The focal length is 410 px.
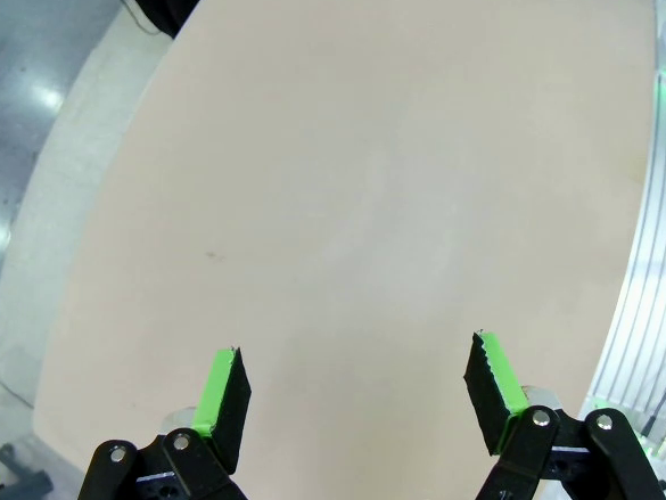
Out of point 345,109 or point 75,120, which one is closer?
point 345,109

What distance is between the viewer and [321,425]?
39.3 centimetres

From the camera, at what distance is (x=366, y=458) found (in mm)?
385

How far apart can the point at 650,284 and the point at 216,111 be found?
66.8cm

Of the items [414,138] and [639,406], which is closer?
[414,138]

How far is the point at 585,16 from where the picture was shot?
42.1cm

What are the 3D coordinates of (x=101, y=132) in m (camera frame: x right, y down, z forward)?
(-0.939, -0.477, 1.453)

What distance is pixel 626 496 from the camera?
6.2cm

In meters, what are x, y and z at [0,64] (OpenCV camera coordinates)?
(-1.838, -1.029, 1.572)

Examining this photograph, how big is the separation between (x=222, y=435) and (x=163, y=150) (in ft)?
1.335

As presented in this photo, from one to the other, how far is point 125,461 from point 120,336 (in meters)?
0.387

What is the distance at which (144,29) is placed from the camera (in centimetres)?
148.5

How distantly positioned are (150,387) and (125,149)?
0.920 feet

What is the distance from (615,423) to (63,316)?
53.5 centimetres

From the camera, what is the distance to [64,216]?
4.699 ft

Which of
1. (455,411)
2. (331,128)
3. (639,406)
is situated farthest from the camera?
(639,406)

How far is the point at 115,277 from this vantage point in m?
0.429

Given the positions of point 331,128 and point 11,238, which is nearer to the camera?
point 331,128

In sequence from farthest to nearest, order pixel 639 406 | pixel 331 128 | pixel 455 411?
pixel 639 406
pixel 331 128
pixel 455 411

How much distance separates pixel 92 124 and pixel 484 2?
1.584 m

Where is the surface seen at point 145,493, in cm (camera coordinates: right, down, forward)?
(-5.0, 6.5, 8.8)

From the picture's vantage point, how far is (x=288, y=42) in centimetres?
44.4

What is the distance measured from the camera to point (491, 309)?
393 mm
